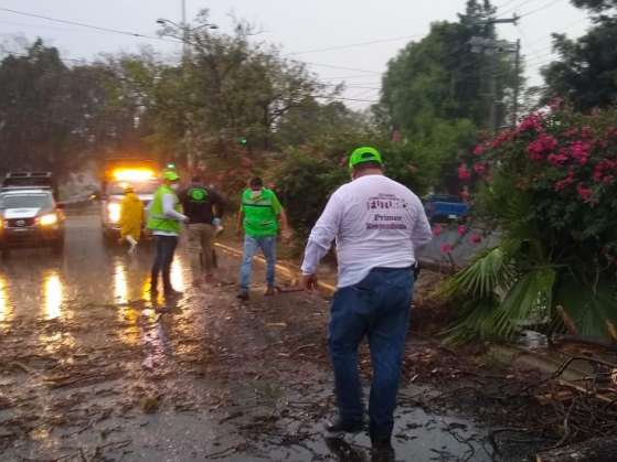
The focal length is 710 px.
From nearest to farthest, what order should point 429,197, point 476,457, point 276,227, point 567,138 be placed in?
point 476,457, point 567,138, point 276,227, point 429,197

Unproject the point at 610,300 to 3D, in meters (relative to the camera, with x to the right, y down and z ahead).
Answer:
(2.65, 0.61, 6.15)

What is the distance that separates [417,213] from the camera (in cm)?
465

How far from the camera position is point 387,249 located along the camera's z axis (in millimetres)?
4398

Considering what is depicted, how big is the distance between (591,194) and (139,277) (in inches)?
330

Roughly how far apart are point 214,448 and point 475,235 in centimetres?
371

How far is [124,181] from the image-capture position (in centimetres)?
1976

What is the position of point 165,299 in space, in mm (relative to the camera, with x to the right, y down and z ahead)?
(-1959, 935, 9695)

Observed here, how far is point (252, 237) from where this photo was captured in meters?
9.55

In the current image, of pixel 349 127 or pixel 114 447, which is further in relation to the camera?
pixel 349 127

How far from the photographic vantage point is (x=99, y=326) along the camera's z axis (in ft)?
26.3

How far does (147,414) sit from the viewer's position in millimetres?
5030

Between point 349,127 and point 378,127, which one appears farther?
point 349,127

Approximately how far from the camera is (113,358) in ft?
21.6

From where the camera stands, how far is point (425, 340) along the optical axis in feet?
22.5

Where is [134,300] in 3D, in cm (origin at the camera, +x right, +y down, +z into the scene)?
(-240, 96, 976)

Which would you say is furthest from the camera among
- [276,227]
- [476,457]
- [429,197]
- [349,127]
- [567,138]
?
[349,127]

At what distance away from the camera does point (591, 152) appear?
237 inches

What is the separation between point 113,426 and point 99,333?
3.06m

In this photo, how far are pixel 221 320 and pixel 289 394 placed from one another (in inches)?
117

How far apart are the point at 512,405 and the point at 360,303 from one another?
1548 mm

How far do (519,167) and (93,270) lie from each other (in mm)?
9212

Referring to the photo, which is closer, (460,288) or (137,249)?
(460,288)
